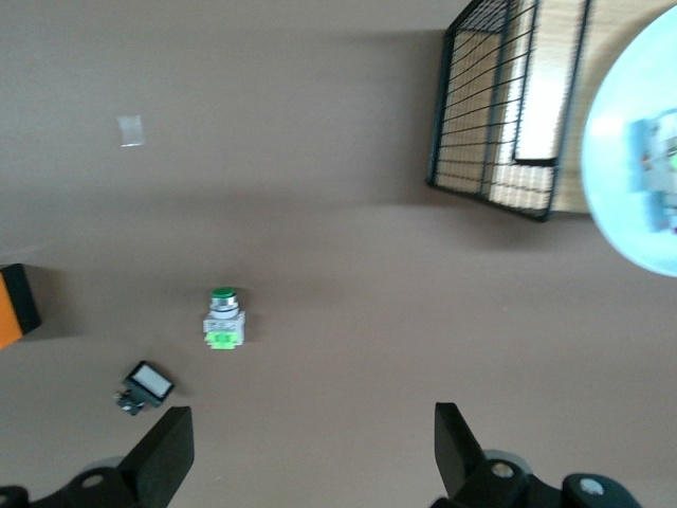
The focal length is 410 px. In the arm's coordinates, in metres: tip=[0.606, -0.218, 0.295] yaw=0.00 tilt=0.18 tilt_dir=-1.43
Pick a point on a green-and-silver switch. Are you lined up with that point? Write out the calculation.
Green-and-silver switch: pixel (224, 316)
Where the gripper would land: (325, 243)
Gap right in the picture ≈ -0.112 m
Gap up in the picture ≈ -0.073 m
Picture right, in the arm's axes = (cos(yaw), sin(yaw)) = (cos(0.00), sin(0.00)) = (1.000, 0.000)
Picture up, in the arm's axes = (-sin(yaw), cos(yaw)) = (0.000, 1.000)
Move = gap right × picture right + gap up × picture up = -0.112 × (1.000, 0.000) + (-0.073) × (0.000, 1.000) = (-0.112, -0.073) m
Target = tip + move = (0.606, -0.218) + (-0.112, -0.073) = (0.494, -0.291) m
Distance to move = √((-0.112)² + (-0.073)²) = 0.134 m
Lined up (within 0.02 m)? 0.134 ≥ 0.02, so no
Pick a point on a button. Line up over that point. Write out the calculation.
Button: pixel (657, 169)
Where the gripper would land: (325, 243)
Gap right in the picture ≈ 0.229 m
Gap up in the picture ≈ 0.084 m
Picture right, in the arm's axes = (cos(yaw), sin(yaw)) = (cos(0.00), sin(0.00)) = (1.000, 0.000)
Picture up, in the arm's axes = (-sin(yaw), cos(yaw)) = (0.000, 1.000)
Move = gap right × picture right + gap up × picture up = 0.229 × (1.000, 0.000) + 0.084 × (0.000, 1.000) = (0.229, 0.084) m
Target = tip + move = (0.606, -0.218) + (0.229, 0.084) = (0.835, -0.134) m
Distance to move = √(0.229² + 0.084²) = 0.244 m
Lined up before moving (within 0.02 m)? 0.244 ≥ 0.02, so no
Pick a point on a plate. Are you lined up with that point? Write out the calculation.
Plate: pixel (625, 138)
Where the gripper would land: (325, 243)
Gap right in the picture ≈ 0.213 m
Gap up in the picture ≈ 0.105 m
Picture right, in the arm's axes = (cos(yaw), sin(yaw)) = (cos(0.00), sin(0.00)) = (1.000, 0.000)
Picture up, in the arm's axes = (-sin(yaw), cos(yaw)) = (0.000, 1.000)
Move = gap right × picture right + gap up × picture up = 0.213 × (1.000, 0.000) + 0.105 × (0.000, 1.000) = (0.213, 0.105) m
Target = tip + move = (0.606, -0.218) + (0.213, 0.105) = (0.819, -0.113) m
Distance to move = √(0.213² + 0.105²) = 0.237 m
Lined up (within 0.02 m)? 0.237 ≥ 0.02, so no
